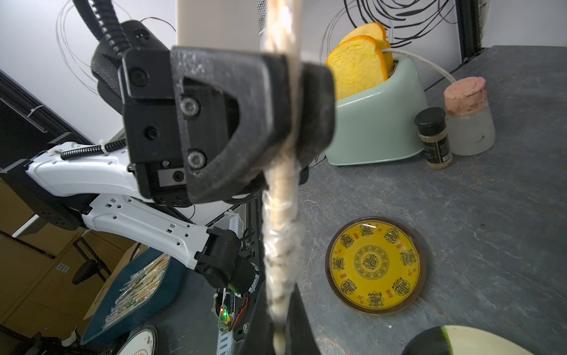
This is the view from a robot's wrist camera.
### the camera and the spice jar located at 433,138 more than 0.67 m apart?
no

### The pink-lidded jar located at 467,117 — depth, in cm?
31.5 cm

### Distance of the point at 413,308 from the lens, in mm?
263 mm

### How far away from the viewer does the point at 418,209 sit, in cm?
34.1 cm

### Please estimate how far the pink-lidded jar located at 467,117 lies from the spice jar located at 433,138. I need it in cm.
5.4 cm

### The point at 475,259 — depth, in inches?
10.2 in

